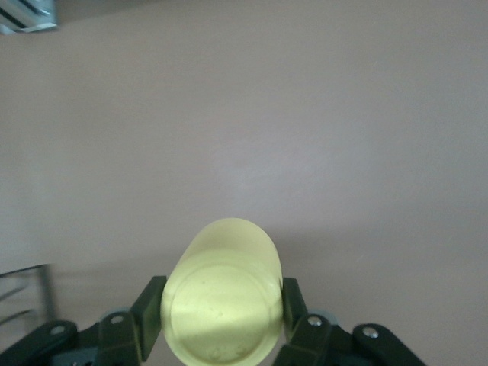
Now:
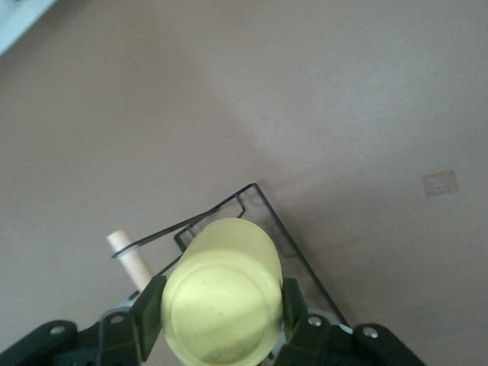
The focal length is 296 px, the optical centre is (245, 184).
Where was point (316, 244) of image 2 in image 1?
hidden
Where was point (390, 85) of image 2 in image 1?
[167, 230]
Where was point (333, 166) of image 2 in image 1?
[104, 277]
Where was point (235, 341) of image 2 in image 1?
moved
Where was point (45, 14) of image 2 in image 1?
out of view
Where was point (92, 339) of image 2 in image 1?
on the gripper
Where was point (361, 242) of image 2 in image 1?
hidden
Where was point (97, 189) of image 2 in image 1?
out of view
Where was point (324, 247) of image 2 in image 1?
hidden
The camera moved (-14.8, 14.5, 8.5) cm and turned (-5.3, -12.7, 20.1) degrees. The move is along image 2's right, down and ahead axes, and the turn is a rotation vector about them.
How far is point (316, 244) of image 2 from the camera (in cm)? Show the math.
Match in image 1: hidden, so can't triangulate
Depth by eye ≈ 34.7 cm
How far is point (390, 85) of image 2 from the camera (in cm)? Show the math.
Match in image 1: (167, 230)
Lens distortion: small
Without the rotation = (167, 230) rotated by (5.3, 12.7, -20.1) degrees = (249, 214)
Parallax in x = 249 − 390 = -141 px
Pixels from centre = 249 − 245 = 4 px
Depth = (focal length × move right − pixels from centre × move ahead) ÷ parallax = (296 × (-14.8) − 4 × 8.5) ÷ (-141) = (-4380.8 − 34) ÷ (-141) = -4414.8 ÷ (-141) = 31.3 cm
